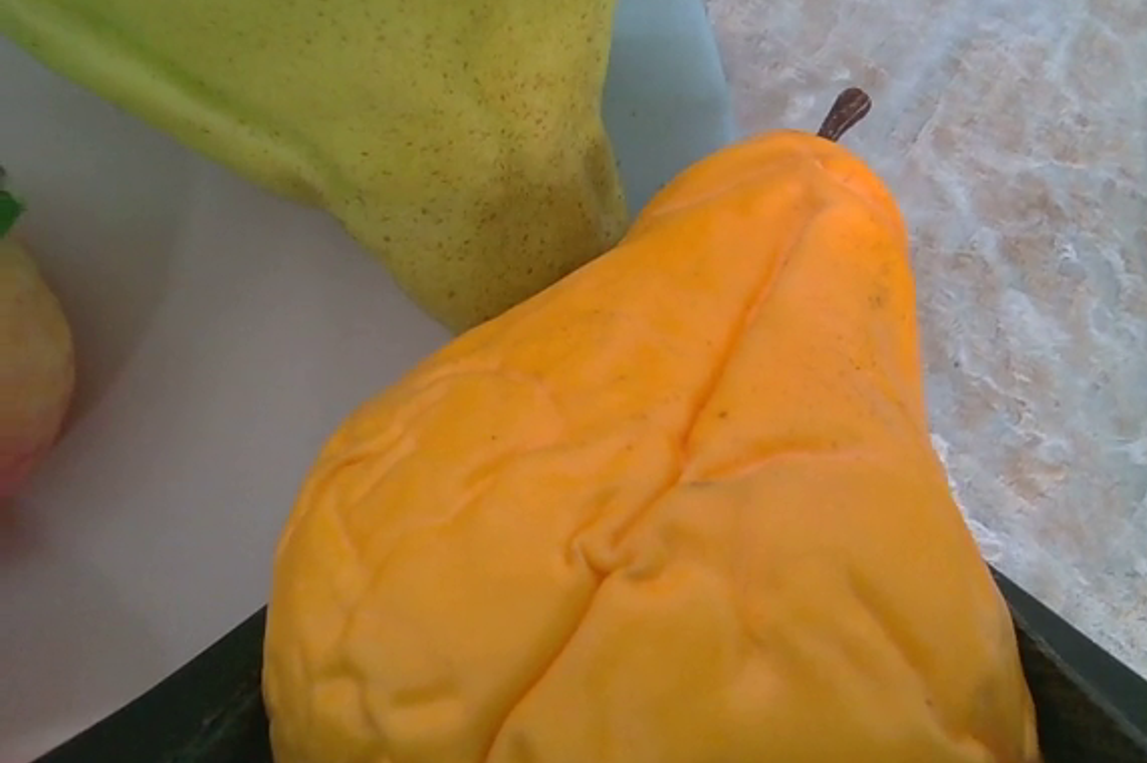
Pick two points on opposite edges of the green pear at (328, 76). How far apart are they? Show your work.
Real span ≈ 5.5 cm
Endpoints: (69, 76), (603, 76)
Span in pixels = 603 - 69 = 534 px
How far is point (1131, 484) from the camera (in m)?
0.14
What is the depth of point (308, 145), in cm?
8.1
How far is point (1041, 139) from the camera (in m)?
0.14
